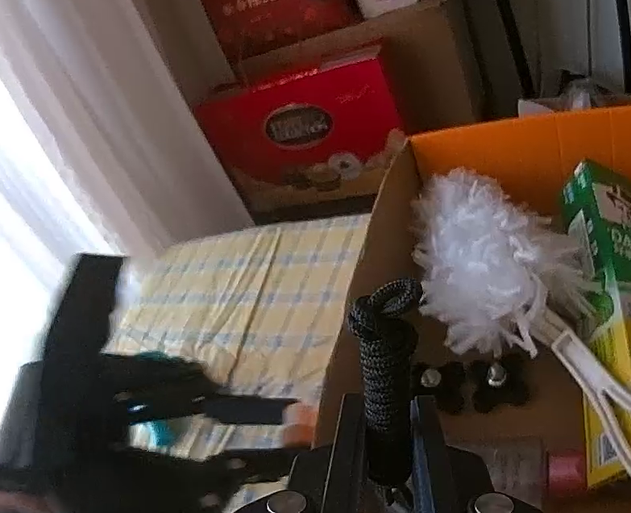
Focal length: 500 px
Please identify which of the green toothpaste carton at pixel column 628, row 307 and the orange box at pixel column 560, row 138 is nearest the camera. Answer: The green toothpaste carton is closer.
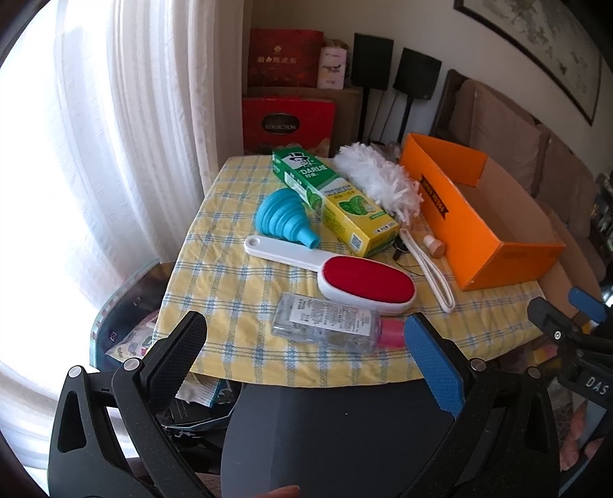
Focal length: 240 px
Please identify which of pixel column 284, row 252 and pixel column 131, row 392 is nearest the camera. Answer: Pixel column 131, row 392 is closer.
